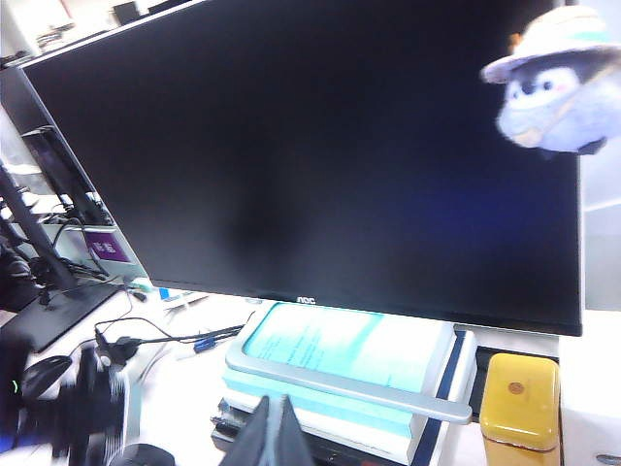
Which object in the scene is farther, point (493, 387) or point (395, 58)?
point (493, 387)

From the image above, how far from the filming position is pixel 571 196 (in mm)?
296

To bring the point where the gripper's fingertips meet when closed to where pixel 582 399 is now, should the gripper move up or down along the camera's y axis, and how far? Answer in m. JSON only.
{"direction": "down", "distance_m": 0.106}

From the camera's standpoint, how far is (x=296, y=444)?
0.081m

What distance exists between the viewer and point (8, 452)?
417mm

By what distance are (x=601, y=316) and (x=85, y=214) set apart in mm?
1040

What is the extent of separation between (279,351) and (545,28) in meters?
0.462

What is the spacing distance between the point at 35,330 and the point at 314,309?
28.84 inches

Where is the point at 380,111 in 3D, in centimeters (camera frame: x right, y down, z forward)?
(4.7, -8.7, 32.0)

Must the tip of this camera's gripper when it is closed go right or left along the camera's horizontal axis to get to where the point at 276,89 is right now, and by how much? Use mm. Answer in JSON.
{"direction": "left", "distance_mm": 23}

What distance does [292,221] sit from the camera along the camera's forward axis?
16.91 inches

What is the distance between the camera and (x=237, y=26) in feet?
1.089

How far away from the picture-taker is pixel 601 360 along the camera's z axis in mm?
401

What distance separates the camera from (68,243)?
1082 mm

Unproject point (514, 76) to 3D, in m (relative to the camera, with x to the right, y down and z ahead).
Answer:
(0.104, -0.081, 0.231)

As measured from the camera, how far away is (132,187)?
51.7 centimetres

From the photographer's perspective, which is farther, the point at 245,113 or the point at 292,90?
the point at 245,113

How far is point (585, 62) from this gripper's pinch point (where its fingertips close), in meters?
0.207

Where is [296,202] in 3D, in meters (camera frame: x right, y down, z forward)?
(-0.018, -0.027, 0.412)

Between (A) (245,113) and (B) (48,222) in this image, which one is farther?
(B) (48,222)

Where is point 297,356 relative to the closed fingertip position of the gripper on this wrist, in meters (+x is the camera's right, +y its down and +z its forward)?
(-0.014, 0.120, 0.458)

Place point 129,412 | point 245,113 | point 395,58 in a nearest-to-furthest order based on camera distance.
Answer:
point 395,58 < point 245,113 < point 129,412

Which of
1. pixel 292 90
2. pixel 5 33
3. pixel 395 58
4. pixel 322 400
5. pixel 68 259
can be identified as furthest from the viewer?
pixel 5 33

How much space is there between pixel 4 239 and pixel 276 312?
846 mm

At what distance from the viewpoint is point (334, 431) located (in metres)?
0.491

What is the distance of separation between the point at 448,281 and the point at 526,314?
2.64 inches

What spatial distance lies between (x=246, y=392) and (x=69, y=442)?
7.76 inches
